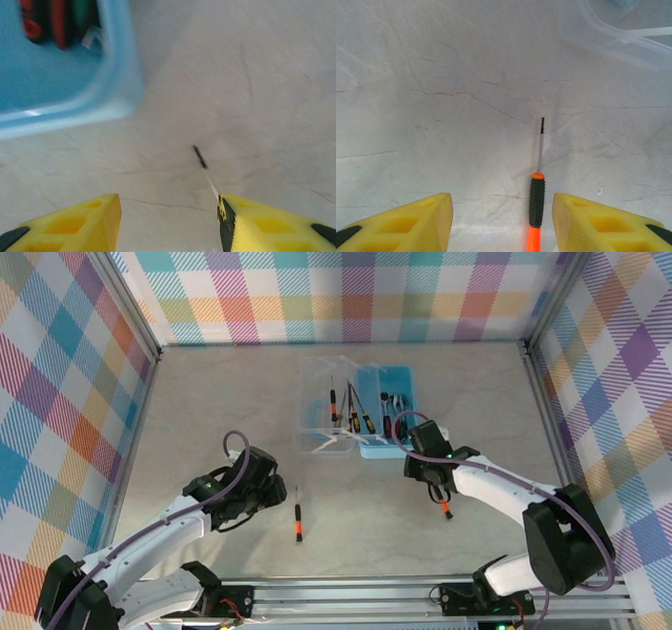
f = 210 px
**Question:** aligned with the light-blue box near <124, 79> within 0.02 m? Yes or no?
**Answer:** No.

